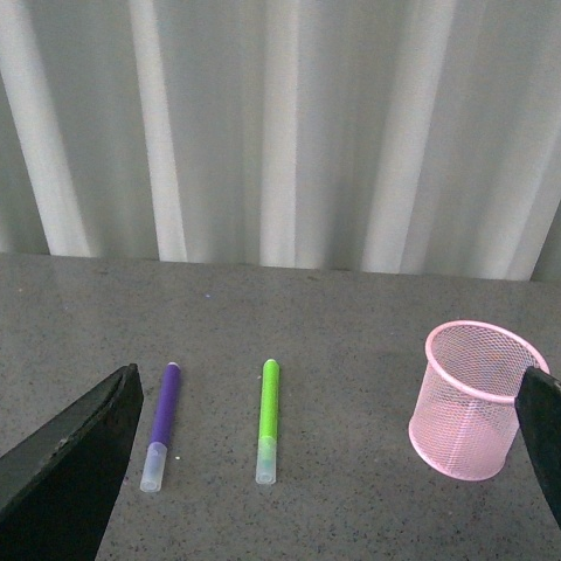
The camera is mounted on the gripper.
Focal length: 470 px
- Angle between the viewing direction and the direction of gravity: 59°
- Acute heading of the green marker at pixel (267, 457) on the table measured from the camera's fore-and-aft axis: 0°
